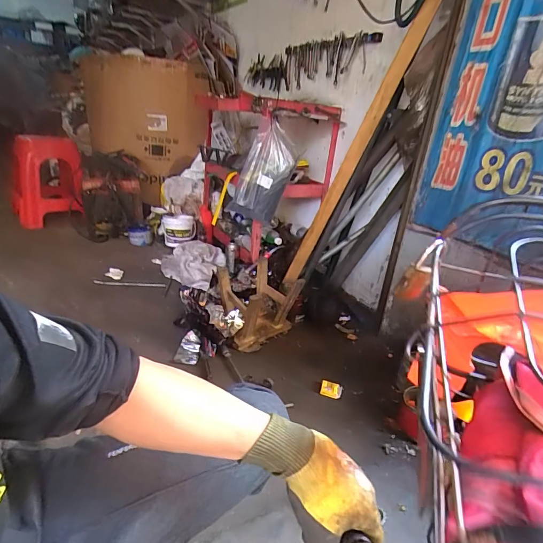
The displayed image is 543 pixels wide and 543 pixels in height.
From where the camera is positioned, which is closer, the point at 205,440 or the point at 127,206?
the point at 205,440

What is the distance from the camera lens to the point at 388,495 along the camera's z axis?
31.63 inches

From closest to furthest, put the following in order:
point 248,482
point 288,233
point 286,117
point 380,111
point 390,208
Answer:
point 248,482 < point 380,111 < point 390,208 < point 286,117 < point 288,233

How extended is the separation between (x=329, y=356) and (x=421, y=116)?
2.609 ft

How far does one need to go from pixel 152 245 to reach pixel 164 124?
0.717 m

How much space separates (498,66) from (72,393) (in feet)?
3.420

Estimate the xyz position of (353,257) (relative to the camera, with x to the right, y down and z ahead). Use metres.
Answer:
(0.328, -0.054, 1.484)

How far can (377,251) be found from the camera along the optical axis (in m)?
1.407

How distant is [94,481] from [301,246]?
1.152 m

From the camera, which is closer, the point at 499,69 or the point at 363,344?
the point at 499,69

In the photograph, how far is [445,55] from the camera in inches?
37.60

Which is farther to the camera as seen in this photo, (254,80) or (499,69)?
(254,80)

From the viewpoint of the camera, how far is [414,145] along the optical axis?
112.7 cm

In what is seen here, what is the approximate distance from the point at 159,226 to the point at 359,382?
4.516 feet

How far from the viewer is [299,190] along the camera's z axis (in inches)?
61.52

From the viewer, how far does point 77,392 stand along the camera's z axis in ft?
1.074

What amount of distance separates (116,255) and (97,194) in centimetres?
32.9

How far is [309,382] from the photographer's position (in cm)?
113.6

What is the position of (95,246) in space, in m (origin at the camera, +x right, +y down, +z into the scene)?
(-0.945, -0.136, 1.993)

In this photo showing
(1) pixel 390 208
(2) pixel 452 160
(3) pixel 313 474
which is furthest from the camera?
(1) pixel 390 208

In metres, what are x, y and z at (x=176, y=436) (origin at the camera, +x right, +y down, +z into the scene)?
(-0.098, 0.170, 0.382)

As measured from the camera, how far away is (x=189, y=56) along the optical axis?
2291 millimetres

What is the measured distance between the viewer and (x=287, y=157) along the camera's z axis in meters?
1.398
